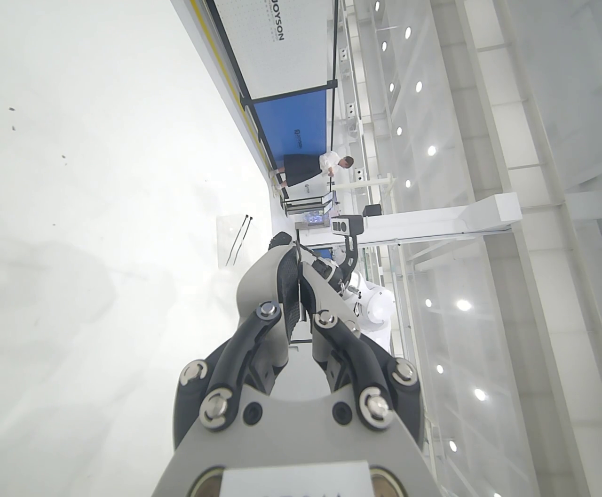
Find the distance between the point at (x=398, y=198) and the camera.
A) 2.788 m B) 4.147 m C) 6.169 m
B) 4.147 m
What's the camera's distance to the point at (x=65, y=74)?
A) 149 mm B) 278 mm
A) 149 mm
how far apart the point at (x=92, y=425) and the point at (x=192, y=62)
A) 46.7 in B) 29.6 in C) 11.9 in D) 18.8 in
D) 18.8 in
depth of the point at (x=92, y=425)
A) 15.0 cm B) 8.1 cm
A) 15.0 cm
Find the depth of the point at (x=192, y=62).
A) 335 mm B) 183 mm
A) 335 mm
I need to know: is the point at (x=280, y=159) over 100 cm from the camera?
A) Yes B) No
A) Yes
